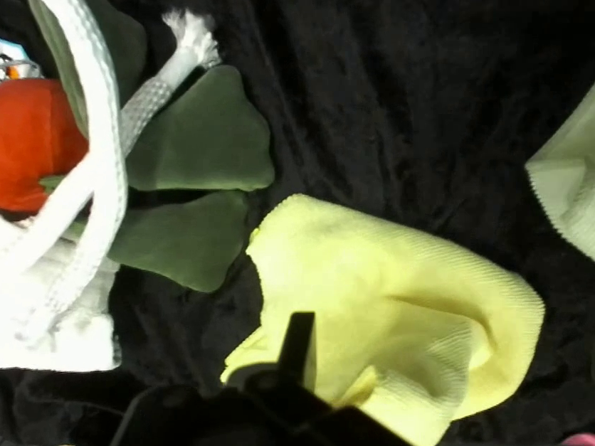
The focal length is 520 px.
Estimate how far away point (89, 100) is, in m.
0.220
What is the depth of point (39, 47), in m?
0.298
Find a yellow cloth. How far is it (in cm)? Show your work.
Position in the image: (430, 317)
Endpoints: (261, 284), (523, 376)
Size in pixels = sqrt((523 - 261)**2 + (376 - 284)**2) = 278 px
Actual size ~ 15.4 cm
Depth = focal length * actual size / size in pixels = 520 * 15.4 / 278 = 28.8 cm
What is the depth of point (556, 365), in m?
0.303
